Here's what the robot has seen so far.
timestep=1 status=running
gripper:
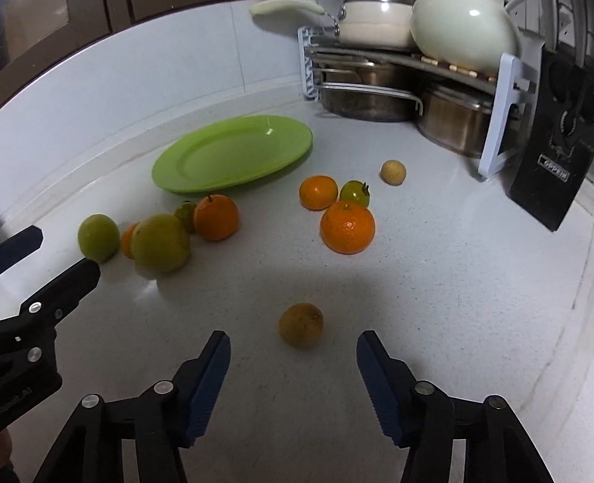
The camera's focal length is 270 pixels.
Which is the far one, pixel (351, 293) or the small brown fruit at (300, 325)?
I'd go with pixel (351, 293).
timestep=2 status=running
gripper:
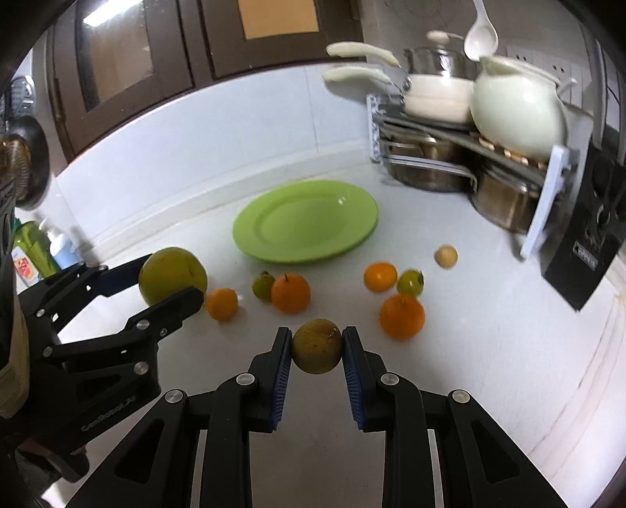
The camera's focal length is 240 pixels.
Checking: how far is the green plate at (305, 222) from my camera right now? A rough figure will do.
Maybe 369 millimetres.
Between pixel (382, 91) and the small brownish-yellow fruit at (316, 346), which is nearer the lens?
The small brownish-yellow fruit at (316, 346) sits closer.
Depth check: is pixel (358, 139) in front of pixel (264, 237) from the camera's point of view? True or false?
false
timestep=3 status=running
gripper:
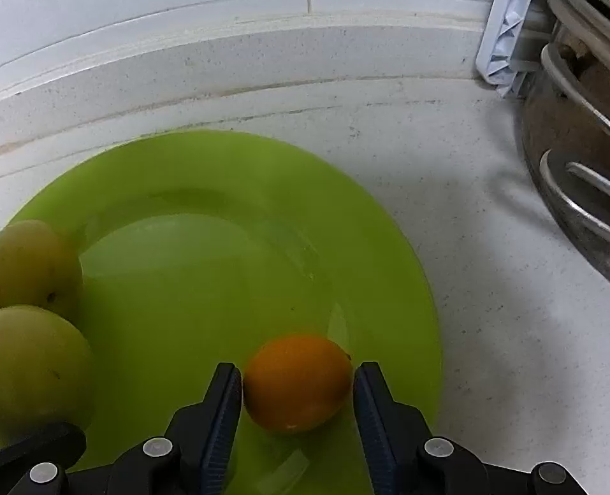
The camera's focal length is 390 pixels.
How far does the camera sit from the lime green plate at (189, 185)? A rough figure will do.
Somewhere near 189 millimetres.
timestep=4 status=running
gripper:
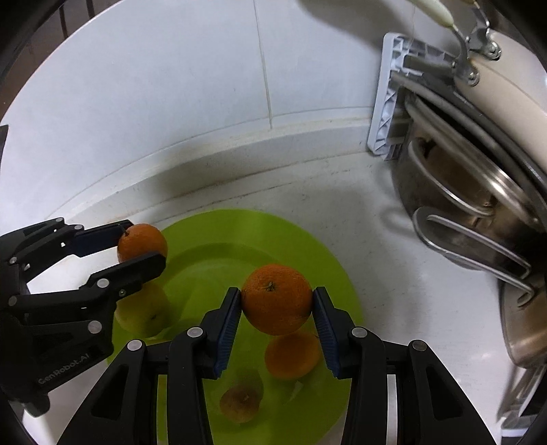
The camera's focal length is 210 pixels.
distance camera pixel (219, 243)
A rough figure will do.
Around 184 millimetres.
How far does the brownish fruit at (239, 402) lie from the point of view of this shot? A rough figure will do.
Maybe 101 millimetres.
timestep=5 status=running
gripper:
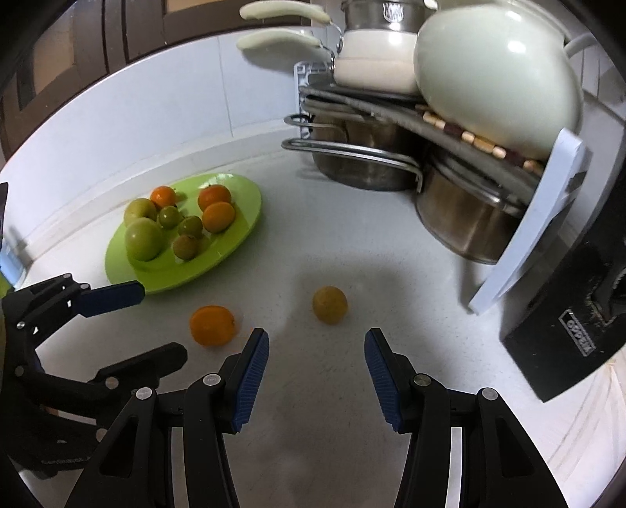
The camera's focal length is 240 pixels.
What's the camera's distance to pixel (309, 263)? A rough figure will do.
That's 230 millimetres.
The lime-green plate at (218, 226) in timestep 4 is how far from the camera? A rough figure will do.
That's 188 millimetres.
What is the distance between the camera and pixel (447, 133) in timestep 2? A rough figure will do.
The camera is 285 millimetres from pixel (447, 133) in timestep 2.
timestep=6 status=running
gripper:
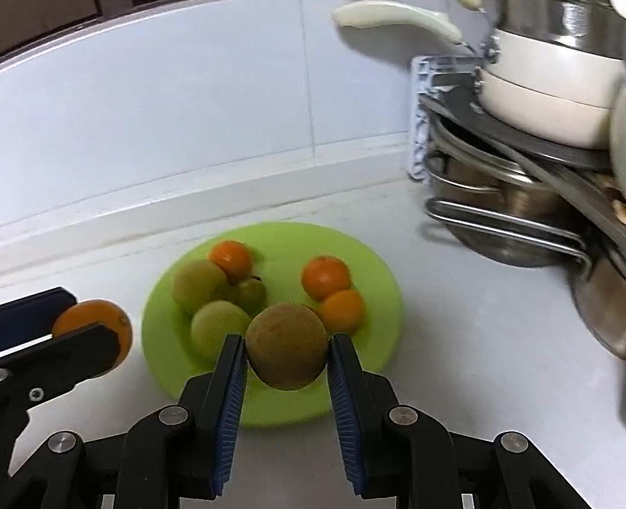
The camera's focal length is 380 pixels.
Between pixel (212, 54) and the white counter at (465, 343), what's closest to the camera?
the white counter at (465, 343)
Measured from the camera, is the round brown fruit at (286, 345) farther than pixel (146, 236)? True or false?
false
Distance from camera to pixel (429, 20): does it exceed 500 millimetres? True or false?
false
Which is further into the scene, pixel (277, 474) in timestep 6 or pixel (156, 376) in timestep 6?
Looks like pixel (156, 376) in timestep 6.
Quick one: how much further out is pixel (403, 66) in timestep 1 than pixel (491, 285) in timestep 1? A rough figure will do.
Roughly 159 millimetres.
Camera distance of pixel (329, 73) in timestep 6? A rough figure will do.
Depth: 391 millimetres.
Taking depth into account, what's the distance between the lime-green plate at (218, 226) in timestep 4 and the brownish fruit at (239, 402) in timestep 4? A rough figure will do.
Close to 146 millimetres.
